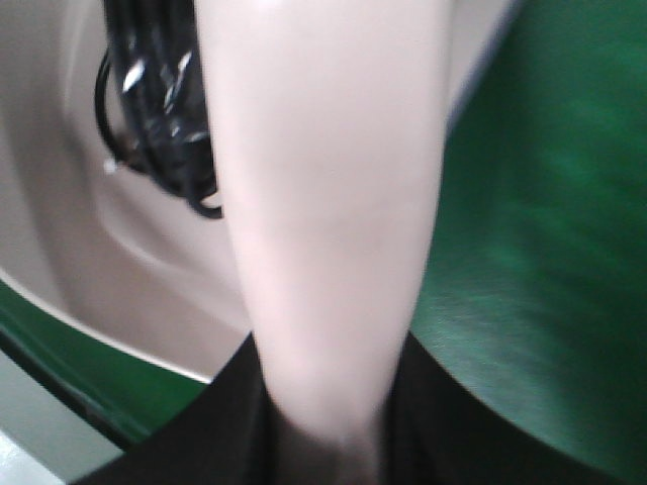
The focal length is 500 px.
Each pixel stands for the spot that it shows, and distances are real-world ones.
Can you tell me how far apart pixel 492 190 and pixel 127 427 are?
0.210 m

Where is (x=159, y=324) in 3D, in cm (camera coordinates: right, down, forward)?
(-6.8, 4.1, 20.6)

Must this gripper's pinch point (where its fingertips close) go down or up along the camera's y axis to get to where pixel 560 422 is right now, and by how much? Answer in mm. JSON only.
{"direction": "down", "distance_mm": 56}

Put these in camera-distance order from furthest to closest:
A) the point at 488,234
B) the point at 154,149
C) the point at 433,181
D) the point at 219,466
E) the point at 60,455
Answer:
the point at 60,455 → the point at 488,234 → the point at 154,149 → the point at 433,181 → the point at 219,466

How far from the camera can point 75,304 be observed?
18.9 cm

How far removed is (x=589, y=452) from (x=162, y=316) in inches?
7.60

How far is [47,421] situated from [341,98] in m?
0.243

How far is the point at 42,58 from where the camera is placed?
7.61 inches

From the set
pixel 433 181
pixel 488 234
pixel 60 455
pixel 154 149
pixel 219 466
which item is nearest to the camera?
pixel 219 466

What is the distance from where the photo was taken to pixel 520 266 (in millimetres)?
208

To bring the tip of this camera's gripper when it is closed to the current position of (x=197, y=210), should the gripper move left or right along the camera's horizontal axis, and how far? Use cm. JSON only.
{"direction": "left", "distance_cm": 4.8}

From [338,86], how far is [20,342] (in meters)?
0.252

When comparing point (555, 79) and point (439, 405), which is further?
point (555, 79)

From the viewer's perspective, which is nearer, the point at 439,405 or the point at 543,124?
the point at 439,405

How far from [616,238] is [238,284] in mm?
158

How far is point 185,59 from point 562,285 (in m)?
0.169

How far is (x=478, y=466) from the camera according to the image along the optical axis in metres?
0.062

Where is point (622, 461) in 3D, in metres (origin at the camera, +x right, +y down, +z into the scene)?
(0.128, 0.102, 0.216)

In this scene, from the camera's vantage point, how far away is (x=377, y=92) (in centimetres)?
7.4

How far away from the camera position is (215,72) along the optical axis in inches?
3.28

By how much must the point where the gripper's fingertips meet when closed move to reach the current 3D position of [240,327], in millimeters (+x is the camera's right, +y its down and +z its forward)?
(-37, 15, 101)

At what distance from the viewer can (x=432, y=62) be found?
0.076 meters

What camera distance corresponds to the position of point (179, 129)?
0.571 ft

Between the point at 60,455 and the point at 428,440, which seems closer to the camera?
the point at 428,440

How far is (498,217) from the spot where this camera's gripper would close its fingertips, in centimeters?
11.6

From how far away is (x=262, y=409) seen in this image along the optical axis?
8.2 cm

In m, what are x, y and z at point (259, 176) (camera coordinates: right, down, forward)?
(-0.011, -0.009, 0.086)
